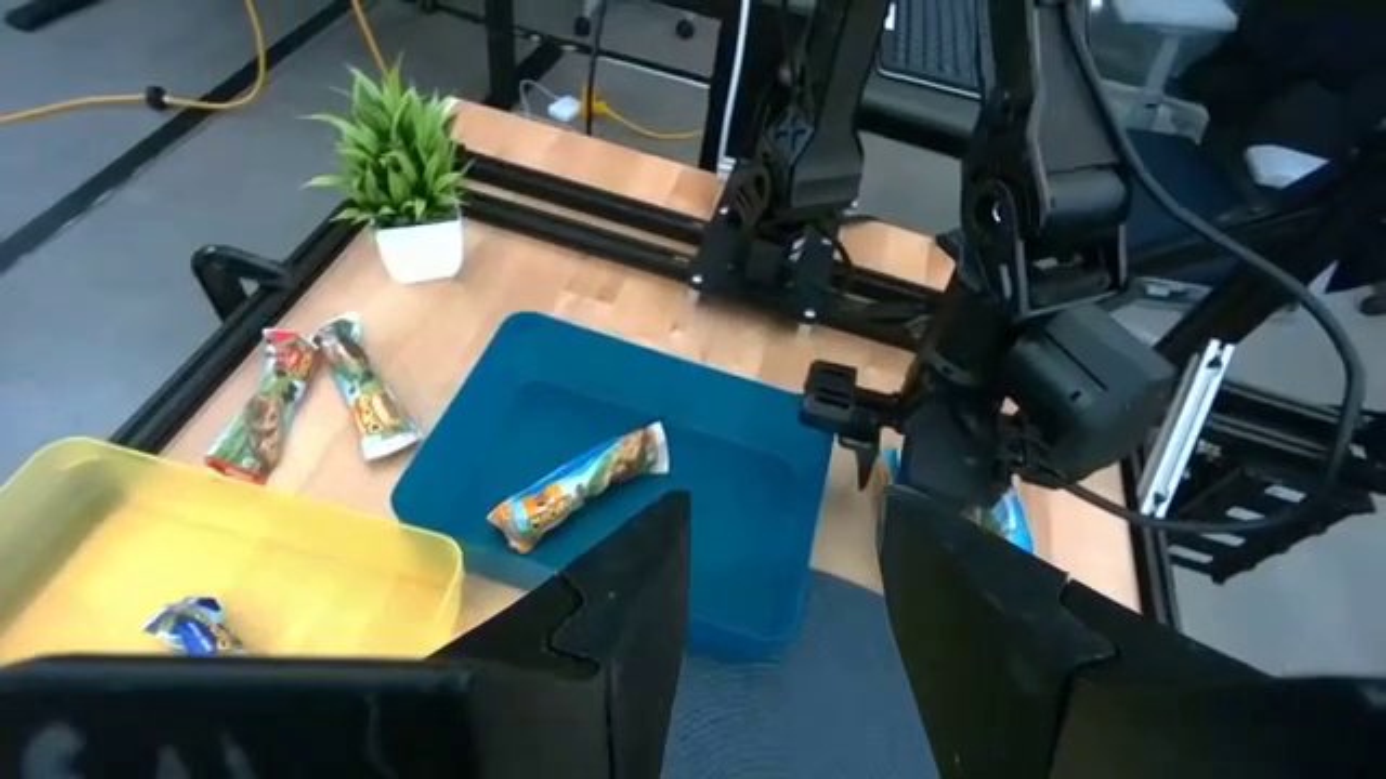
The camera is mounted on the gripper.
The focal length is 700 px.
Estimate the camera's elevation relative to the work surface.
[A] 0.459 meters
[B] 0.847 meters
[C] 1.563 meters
A
